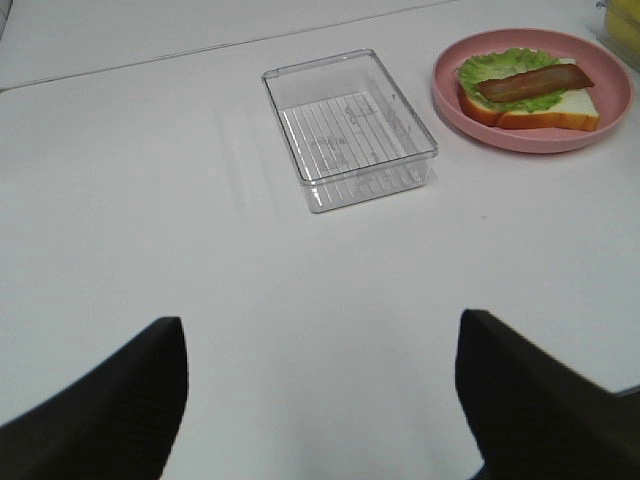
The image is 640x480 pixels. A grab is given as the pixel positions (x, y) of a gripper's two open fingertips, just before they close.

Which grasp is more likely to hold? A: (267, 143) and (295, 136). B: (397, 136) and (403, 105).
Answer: A

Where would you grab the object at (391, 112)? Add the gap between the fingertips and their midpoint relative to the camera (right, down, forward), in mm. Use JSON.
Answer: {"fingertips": [[378, 127], [422, 113]], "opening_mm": 53, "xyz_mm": [88, -104, 528]}

